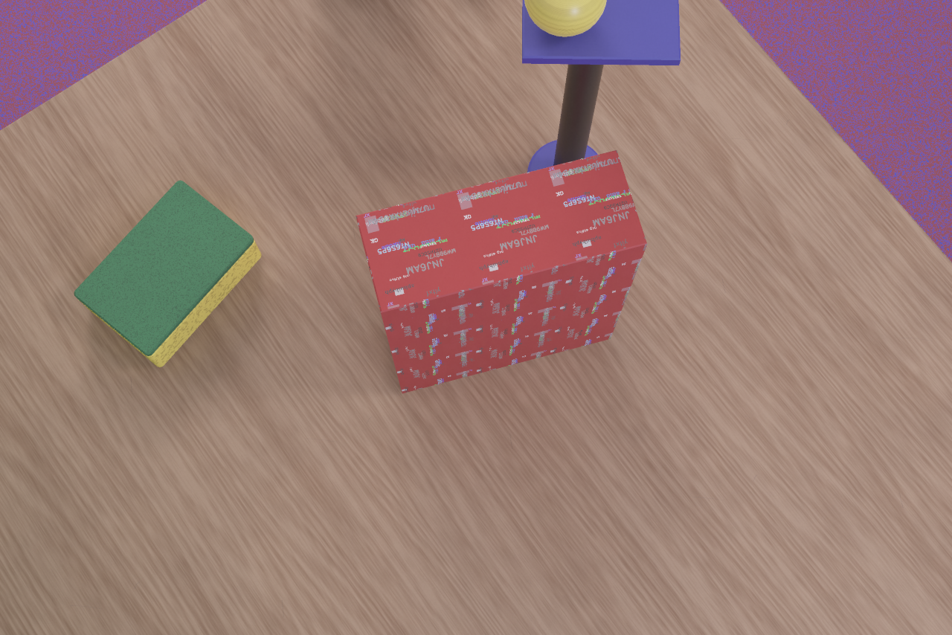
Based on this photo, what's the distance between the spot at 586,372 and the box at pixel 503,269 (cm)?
21.7 centimetres
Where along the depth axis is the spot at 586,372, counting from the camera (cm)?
90.0 centimetres
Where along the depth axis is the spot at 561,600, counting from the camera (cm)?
85.6 centimetres
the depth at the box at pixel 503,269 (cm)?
70.4 centimetres
